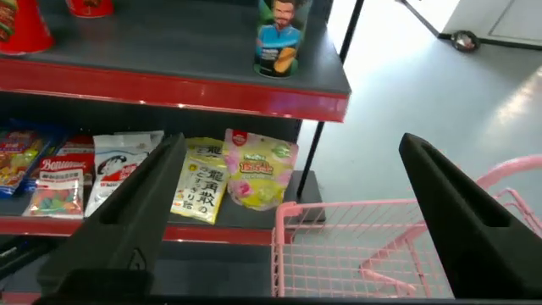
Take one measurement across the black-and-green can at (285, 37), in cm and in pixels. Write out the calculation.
True span ≈ 5.9 cm
Endpoints: (257, 36), (301, 39)
Span in the image = sqrt((301 - 257)^2 + (39 - 36)^2) = 44 px
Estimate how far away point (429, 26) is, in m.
3.43
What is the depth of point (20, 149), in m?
0.72
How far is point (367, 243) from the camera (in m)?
1.30
